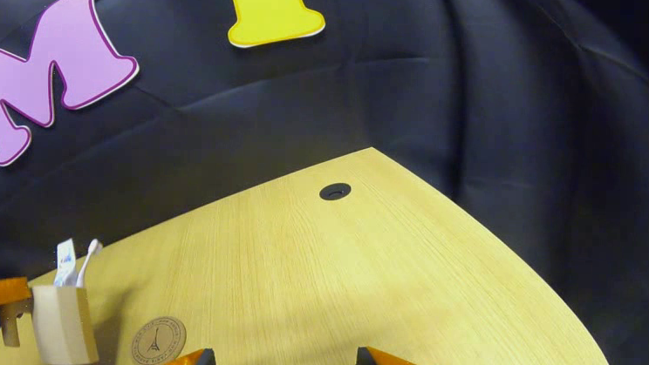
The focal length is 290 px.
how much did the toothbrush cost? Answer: Can't tell the price from a photo.
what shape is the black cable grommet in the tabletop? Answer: round
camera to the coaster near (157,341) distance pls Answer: ~23.7 cm
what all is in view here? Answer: A wooden table with a coaster, a holder with a toothbrush in it, an orange and brown object at the left edge, and a dark backdrop with pink and yellow letters.
